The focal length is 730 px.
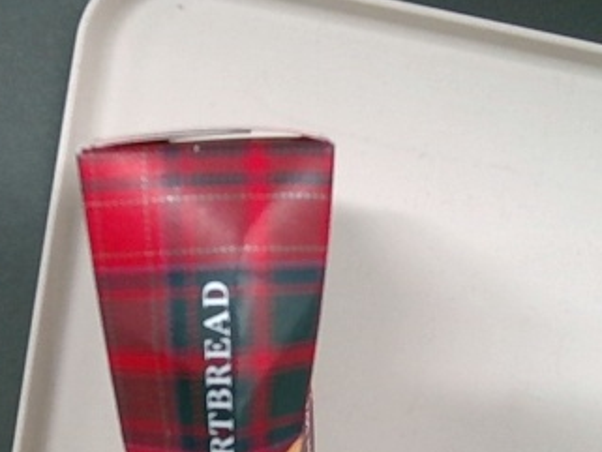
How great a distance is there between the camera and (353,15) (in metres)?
0.287

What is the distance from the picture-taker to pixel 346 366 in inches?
11.17

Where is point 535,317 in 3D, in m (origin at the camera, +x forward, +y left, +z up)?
(0.289, -0.093, -0.037)

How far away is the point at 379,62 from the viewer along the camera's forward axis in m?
0.287

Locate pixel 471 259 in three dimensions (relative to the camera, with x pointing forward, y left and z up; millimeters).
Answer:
(288, -67, -14)

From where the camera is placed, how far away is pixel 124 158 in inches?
3.91

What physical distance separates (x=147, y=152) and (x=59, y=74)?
200 mm

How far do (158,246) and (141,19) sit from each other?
202mm

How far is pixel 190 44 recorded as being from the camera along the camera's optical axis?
28.3cm

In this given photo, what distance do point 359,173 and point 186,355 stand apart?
19.1cm

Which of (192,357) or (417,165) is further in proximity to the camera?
(417,165)

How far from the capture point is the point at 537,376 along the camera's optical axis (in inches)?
11.35

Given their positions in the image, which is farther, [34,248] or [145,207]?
[34,248]

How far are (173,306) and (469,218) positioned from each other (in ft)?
0.672

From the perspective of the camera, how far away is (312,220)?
0.106 m

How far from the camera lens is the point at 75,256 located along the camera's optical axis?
0.278 meters

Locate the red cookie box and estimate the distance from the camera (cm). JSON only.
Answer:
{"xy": [216, 409], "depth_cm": 10.4}
